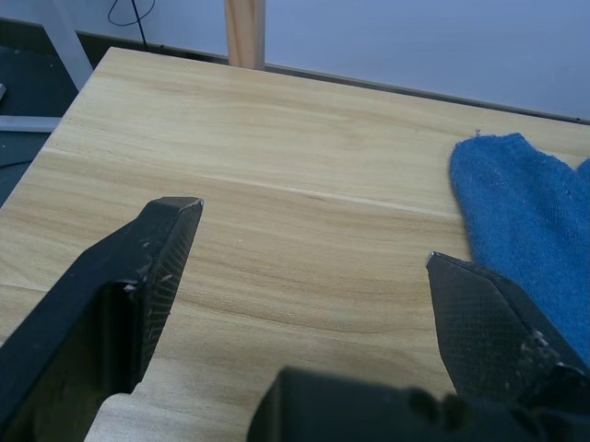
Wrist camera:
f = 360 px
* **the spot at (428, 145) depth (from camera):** 231 mm.
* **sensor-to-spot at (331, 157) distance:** 227 mm.
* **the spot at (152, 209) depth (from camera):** 78 mm.
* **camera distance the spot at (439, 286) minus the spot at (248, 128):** -145 mm.
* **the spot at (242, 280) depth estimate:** 175 mm.
